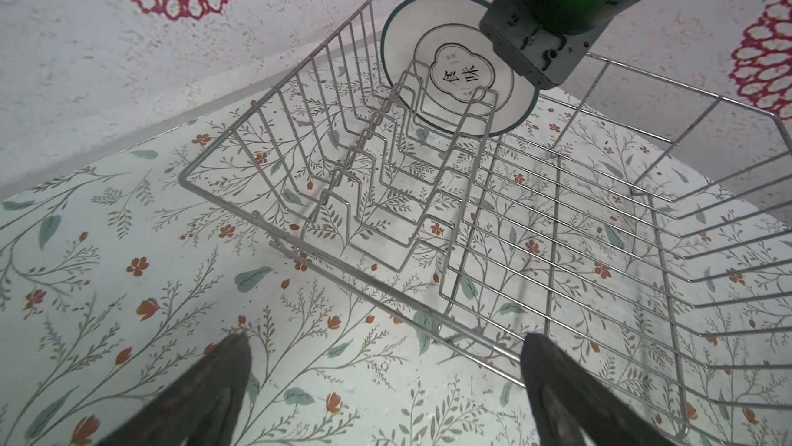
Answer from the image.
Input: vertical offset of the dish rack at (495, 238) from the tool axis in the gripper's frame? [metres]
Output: Down by 0.107 m
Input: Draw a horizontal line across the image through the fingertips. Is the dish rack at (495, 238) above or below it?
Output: Above
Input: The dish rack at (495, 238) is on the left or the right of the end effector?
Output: Right
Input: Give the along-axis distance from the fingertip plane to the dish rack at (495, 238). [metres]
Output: 0.198 m
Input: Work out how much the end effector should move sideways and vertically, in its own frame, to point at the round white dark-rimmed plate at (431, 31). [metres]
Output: Right by 0.051 m, then up by 0.083 m
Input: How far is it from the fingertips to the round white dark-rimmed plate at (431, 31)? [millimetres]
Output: 289 mm
